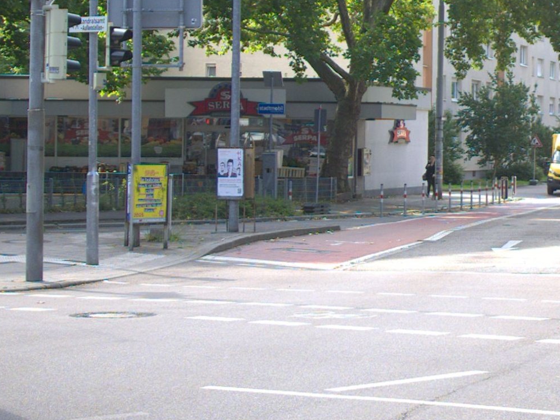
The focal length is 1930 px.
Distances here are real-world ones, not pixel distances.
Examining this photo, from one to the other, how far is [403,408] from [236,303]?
26.5ft

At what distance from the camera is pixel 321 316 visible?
17.5m

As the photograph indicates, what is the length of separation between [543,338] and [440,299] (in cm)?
450

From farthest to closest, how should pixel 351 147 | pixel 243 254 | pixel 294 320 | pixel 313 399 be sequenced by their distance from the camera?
pixel 351 147 > pixel 243 254 > pixel 294 320 > pixel 313 399

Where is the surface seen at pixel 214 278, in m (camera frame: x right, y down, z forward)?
(-0.80, 0.83, 23.74)

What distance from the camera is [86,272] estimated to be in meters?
24.1

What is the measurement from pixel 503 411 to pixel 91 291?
10915 mm

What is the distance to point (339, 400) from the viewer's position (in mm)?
11617

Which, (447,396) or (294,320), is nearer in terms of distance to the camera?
(447,396)

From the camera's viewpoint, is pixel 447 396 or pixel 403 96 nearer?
pixel 447 396

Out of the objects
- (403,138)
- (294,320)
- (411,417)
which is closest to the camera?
(411,417)

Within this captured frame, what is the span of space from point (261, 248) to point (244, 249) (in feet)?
2.11

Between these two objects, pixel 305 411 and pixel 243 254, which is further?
pixel 243 254

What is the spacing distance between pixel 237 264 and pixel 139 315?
844cm

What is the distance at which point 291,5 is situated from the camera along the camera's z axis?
60.7 meters

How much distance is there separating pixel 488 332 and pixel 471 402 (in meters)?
4.51

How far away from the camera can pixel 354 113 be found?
6625cm

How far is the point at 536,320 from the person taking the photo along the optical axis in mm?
17178

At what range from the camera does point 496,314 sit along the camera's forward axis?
704 inches

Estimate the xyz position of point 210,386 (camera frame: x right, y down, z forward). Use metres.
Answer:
(-0.43, 1.10, 12.25)

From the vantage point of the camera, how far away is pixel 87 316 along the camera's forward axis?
683 inches

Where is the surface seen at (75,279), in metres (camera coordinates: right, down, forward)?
(-2.36, 0.80, 22.52)

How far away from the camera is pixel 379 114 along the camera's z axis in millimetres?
73014
